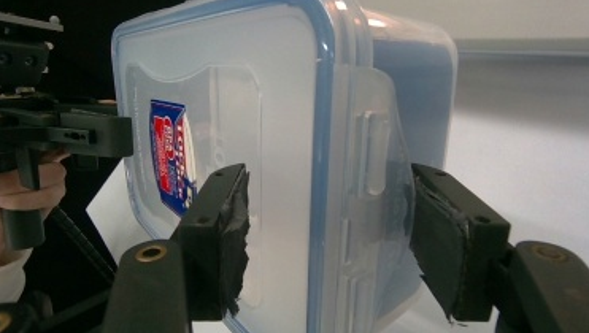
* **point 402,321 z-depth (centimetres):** 17.8
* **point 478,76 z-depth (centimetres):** 21.6
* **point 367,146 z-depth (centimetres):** 7.9
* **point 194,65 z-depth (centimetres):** 15.4
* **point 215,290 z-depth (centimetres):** 7.1
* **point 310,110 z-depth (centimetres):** 8.0
